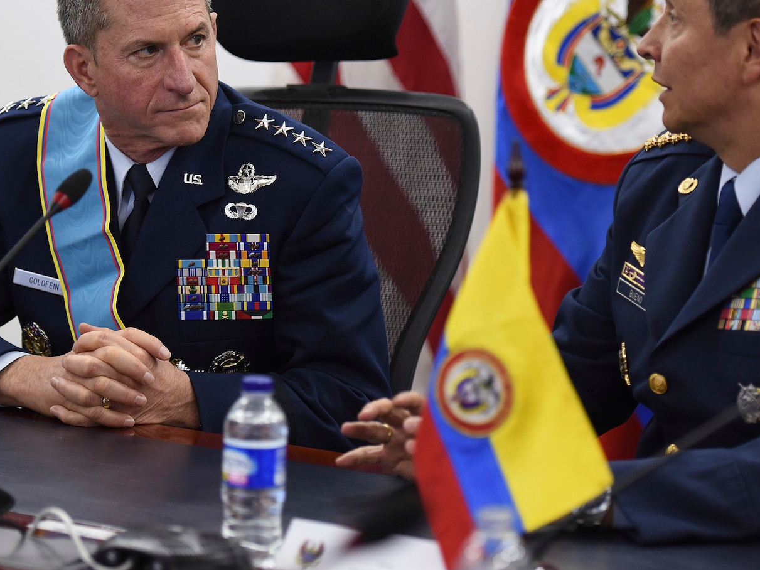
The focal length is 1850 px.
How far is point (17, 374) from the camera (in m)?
2.66
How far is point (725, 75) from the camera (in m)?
2.43
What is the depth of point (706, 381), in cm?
235.4
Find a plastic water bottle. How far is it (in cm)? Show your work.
Position in the image: (254, 469)
Edge pixels: (254, 374), (254, 562)
Size in pixels = 562 − 374 = 188 px
Physical size ≈ 19.8 cm
Depth = focal length × physical size ÷ size in pixels = 1850 × 19.8 ÷ 188 = 194.8 cm
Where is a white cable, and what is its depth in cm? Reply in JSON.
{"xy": [77, 541], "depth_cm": 182.2}
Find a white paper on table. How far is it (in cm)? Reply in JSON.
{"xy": [362, 559], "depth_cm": 187.8}
